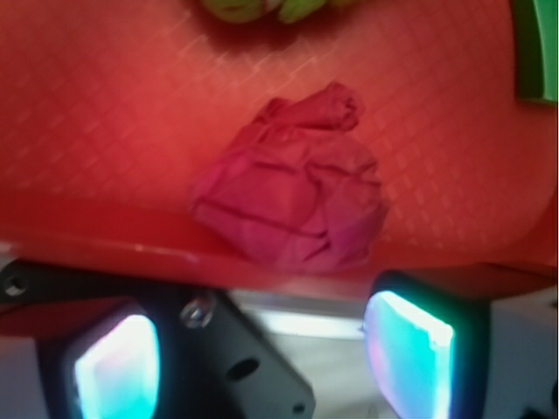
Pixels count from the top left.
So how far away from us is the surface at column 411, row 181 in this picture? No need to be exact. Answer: I'd say 11 cm.
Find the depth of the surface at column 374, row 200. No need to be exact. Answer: Approximately 7 cm.
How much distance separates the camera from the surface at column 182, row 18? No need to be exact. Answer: Somewhere near 9 cm.
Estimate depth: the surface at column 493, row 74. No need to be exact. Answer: 11 cm from the camera.
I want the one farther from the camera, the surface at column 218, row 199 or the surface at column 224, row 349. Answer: That's the surface at column 224, row 349.
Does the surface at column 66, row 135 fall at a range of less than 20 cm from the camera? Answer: Yep.
